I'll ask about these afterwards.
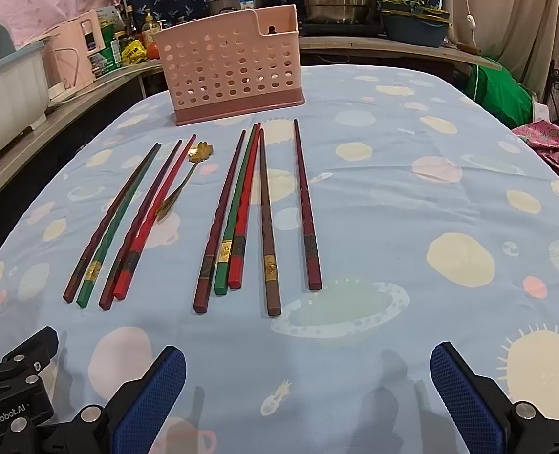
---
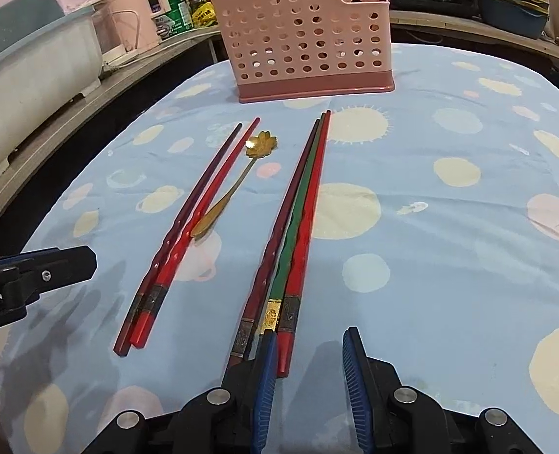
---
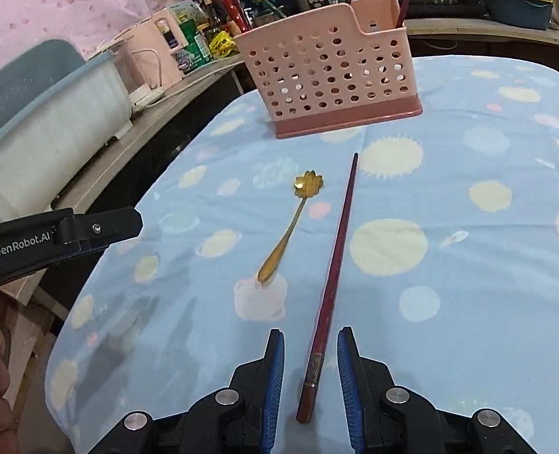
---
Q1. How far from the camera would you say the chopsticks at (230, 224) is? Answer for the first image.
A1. Around 0.210 m

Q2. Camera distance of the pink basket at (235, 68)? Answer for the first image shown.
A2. Around 0.354 m

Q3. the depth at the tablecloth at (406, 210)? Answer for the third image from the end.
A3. Around 0.206 m

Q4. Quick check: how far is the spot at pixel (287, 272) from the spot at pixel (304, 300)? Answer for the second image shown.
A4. Around 0.017 m

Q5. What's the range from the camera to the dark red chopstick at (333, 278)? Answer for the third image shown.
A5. Around 0.193 m

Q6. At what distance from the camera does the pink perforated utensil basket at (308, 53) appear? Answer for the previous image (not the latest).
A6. Around 0.286 m

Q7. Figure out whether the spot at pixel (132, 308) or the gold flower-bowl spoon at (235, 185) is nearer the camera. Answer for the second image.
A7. The spot at pixel (132, 308)

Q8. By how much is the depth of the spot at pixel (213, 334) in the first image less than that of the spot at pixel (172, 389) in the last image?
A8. 0.026 m

